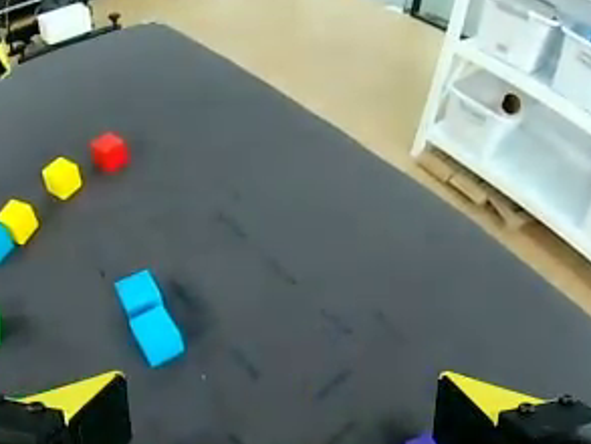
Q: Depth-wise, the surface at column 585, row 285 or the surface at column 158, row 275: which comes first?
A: Weighing the surface at column 585, row 285 against the surface at column 158, row 275 for camera distance, the nearer is the surface at column 158, row 275.
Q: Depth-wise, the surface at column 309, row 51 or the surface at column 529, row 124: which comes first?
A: Weighing the surface at column 309, row 51 against the surface at column 529, row 124 for camera distance, the nearer is the surface at column 529, row 124.
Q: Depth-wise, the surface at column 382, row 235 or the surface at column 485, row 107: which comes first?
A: Weighing the surface at column 382, row 235 against the surface at column 485, row 107 for camera distance, the nearer is the surface at column 382, row 235.
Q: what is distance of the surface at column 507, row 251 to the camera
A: The surface at column 507, row 251 lies at roughly 43 cm from the camera.
